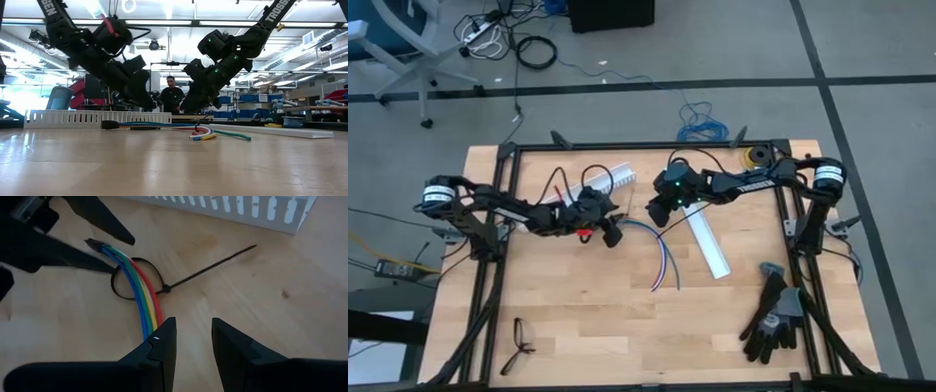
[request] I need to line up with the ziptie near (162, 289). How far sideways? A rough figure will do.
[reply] Centering the tool tip on the ziptie near (162, 289) calls for a sideways translation of 2 centimeters left.
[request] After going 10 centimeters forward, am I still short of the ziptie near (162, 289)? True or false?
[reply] False.
